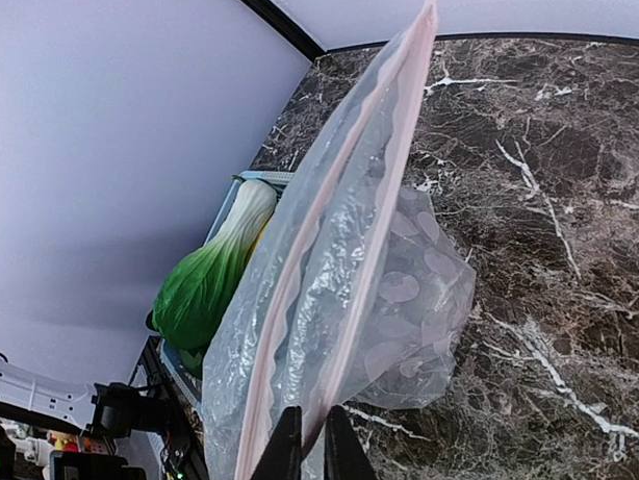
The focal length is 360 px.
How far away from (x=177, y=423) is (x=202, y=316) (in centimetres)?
26.5

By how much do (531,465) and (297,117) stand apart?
62.0 centimetres

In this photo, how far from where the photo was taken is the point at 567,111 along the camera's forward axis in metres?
0.288

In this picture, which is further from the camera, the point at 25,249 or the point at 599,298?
the point at 25,249

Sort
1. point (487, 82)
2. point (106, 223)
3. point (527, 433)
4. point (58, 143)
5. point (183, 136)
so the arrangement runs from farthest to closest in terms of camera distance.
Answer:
point (183, 136)
point (106, 223)
point (58, 143)
point (487, 82)
point (527, 433)

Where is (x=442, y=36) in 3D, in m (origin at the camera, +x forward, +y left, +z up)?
(0.468, -0.192, 0.313)

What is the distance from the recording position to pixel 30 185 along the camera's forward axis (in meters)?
0.477

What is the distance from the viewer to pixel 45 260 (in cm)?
52.3

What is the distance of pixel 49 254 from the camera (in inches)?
20.75

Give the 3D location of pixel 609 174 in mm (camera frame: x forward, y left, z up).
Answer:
(242, -259, 58)

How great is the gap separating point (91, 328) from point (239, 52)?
0.637 m

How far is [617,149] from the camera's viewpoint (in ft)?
0.790

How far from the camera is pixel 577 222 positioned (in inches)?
9.95

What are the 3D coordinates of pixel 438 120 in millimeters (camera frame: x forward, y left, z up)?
(403, -146, 146)

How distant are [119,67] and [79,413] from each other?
57.5 centimetres

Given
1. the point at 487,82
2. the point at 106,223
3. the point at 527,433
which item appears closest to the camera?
the point at 527,433

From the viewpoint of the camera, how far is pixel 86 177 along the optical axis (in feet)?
1.767

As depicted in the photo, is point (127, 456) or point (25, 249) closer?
point (25, 249)

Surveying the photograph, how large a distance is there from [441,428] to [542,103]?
1.106 feet

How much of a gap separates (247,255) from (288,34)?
50.8cm

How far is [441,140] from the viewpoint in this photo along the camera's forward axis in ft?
1.271

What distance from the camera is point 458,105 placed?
390 mm
